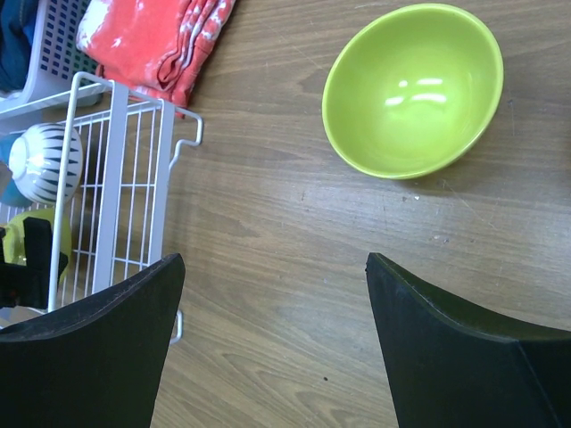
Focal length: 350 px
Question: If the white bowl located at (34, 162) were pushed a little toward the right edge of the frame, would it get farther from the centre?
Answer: No.

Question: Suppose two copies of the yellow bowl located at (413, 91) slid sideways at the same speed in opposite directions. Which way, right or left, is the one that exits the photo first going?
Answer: Right.

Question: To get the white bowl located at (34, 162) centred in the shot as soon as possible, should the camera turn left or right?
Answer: Left.

